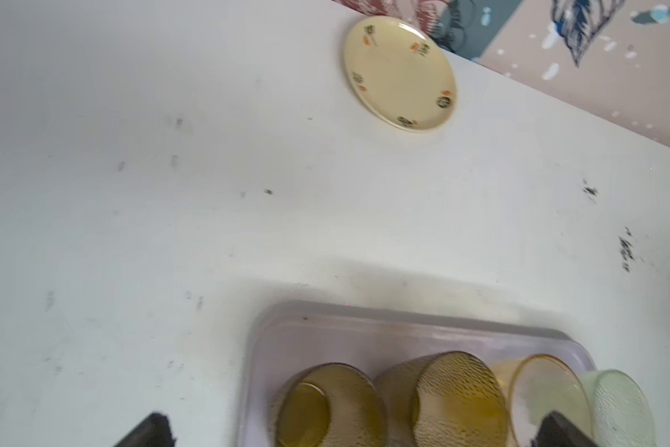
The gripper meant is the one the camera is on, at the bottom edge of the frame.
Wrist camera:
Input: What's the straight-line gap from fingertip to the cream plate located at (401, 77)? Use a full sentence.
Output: The distance separating the cream plate located at (401, 77) from the fingertips is 43 centimeters.
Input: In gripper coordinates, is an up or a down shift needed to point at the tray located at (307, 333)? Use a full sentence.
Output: To aim directly at the tray located at (307, 333), the end effector must shift, in its own frame, down.
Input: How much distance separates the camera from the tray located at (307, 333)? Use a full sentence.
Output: The distance between the lens and the tray located at (307, 333) is 32 centimeters.
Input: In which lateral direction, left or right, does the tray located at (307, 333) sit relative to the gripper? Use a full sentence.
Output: Compared with the jaws, the tray located at (307, 333) is off to the left.
